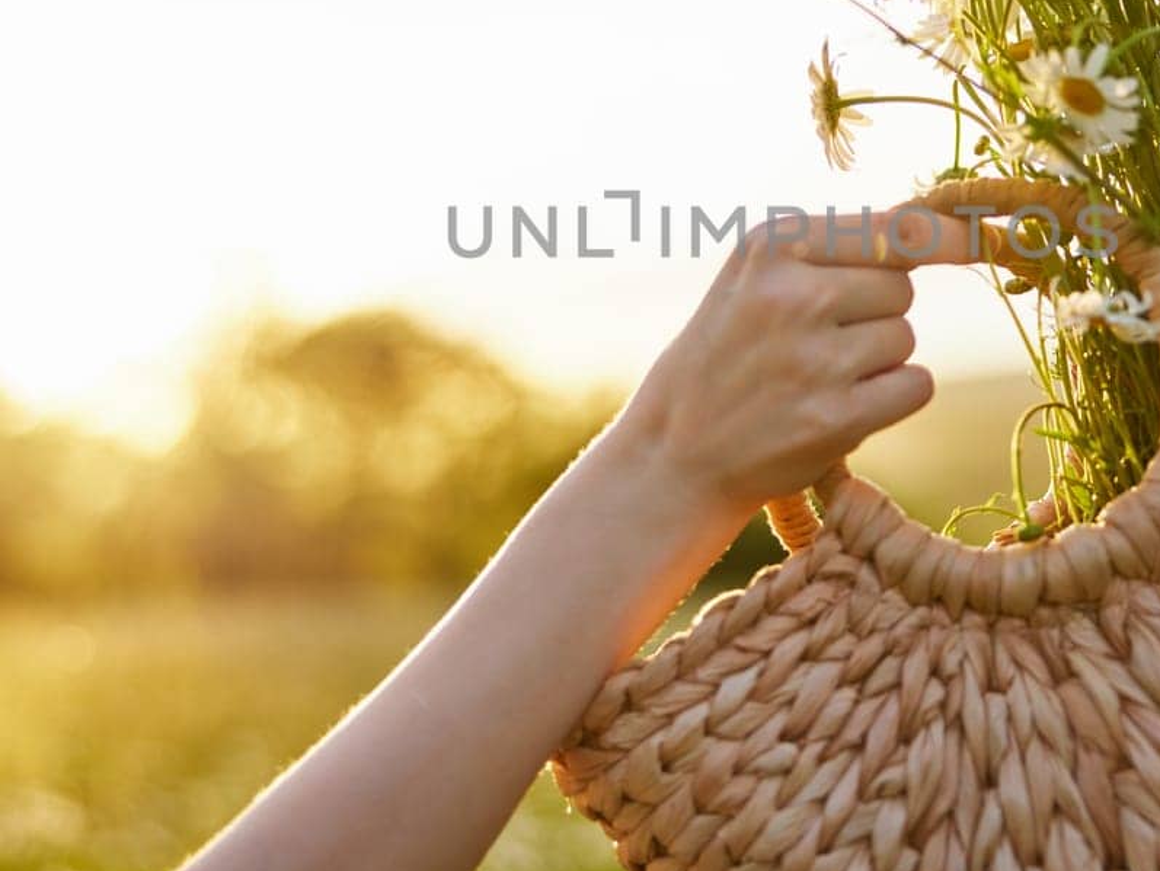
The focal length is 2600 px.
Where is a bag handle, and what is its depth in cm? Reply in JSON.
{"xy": [1013, 259], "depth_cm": 78.8}
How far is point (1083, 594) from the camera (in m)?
0.731
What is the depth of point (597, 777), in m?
0.727
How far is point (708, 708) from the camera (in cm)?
72.5
